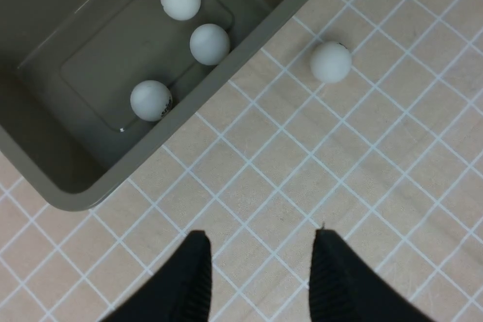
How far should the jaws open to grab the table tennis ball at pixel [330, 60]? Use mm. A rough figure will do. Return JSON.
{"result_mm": 40}
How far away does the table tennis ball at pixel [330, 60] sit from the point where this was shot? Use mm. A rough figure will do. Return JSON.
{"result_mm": 421}
